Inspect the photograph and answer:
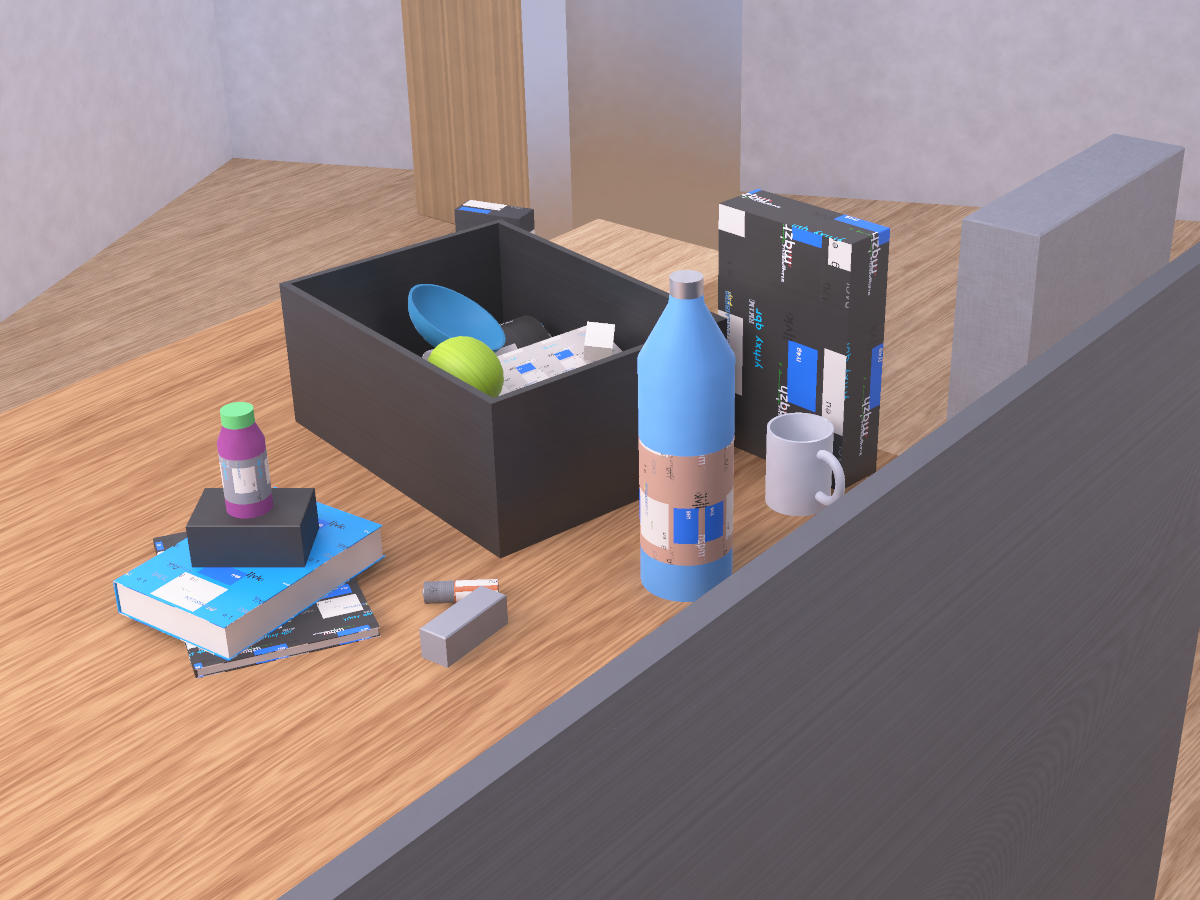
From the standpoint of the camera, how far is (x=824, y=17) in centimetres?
503.2

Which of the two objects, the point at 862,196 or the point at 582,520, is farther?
the point at 862,196

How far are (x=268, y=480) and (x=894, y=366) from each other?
2.800 meters

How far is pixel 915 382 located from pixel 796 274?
2438 millimetres

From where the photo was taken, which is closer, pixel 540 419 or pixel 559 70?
pixel 540 419

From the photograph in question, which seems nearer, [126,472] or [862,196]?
[126,472]

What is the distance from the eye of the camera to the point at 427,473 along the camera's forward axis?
5.784ft

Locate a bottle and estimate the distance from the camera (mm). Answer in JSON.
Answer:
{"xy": [686, 447], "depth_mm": 1545}

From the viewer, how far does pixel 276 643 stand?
5.110ft

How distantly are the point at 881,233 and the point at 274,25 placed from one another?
4.176m

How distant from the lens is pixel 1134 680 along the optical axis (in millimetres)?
1603

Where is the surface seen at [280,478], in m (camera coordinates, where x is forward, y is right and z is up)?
(1.856, -0.344, -0.031)

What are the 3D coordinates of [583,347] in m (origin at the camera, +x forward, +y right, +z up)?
(1.892, -0.018, 0.112)

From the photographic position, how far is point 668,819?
0.992 meters

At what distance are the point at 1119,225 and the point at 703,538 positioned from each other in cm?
207.6

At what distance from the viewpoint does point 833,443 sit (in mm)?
1782

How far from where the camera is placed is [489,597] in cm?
157.6

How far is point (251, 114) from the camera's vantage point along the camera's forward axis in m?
5.664
